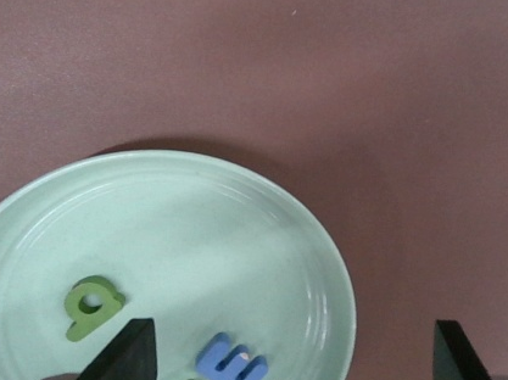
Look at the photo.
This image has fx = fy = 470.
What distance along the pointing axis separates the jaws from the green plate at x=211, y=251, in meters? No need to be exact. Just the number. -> 0.09
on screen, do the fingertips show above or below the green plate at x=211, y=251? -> below
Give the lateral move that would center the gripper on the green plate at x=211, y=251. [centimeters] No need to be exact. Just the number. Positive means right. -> -5
